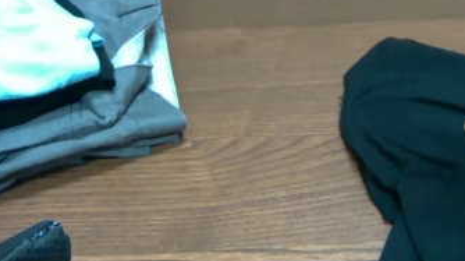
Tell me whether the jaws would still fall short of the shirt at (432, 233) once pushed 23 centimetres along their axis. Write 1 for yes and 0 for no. 0
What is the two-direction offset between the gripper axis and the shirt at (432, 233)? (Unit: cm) It's 9.6 centimetres right and 14.5 centimetres down.
